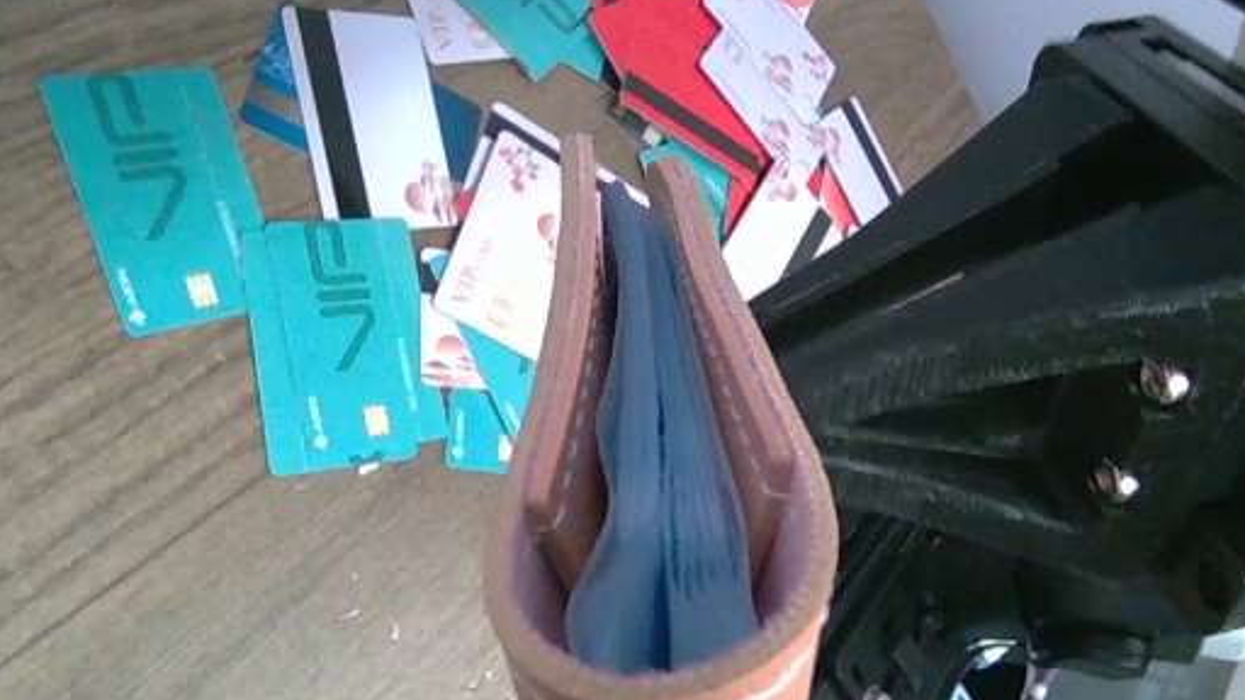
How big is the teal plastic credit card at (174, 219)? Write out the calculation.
Real size ≈ 8.5 cm
Edges: (126, 74), (207, 319)
Size in pixels = sqrt((207 - 126)^2 + (319 - 74)^2) = 258 px
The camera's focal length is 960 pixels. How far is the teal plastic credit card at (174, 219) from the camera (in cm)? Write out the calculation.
Distance = focal length * real size / size in pixels = 960 * 8.5 / 258 = 31.6 cm
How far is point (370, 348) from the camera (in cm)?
35.0
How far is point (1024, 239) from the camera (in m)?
0.151
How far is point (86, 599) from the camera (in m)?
0.285
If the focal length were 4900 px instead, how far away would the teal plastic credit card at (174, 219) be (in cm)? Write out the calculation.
Distance = focal length * real size / size in pixels = 4900 * 8.5 / 258 = 161.4 cm
